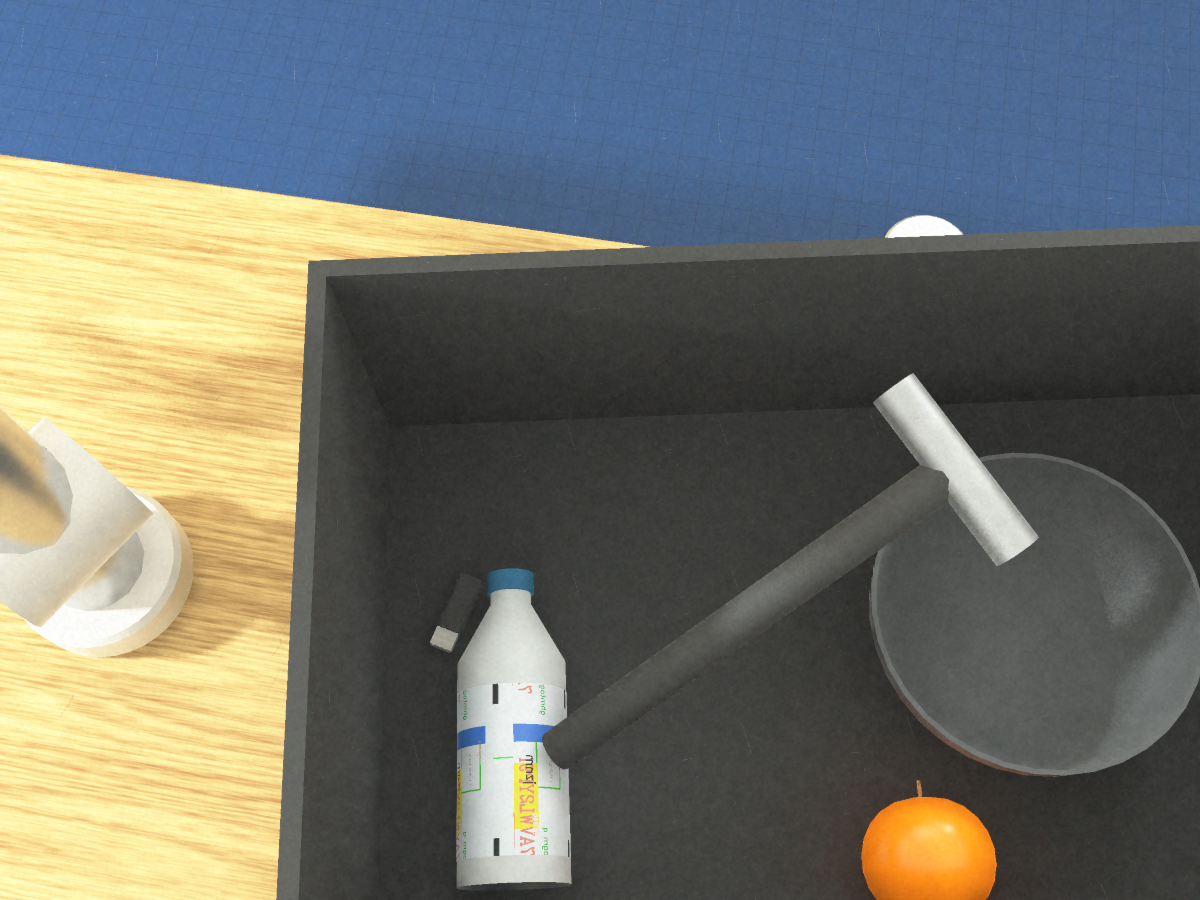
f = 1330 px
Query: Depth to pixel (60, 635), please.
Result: That's 33.7 in.
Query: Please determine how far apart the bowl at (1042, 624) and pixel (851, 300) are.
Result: approx 10.4 in
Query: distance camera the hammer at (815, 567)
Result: It's 28.9 in away.
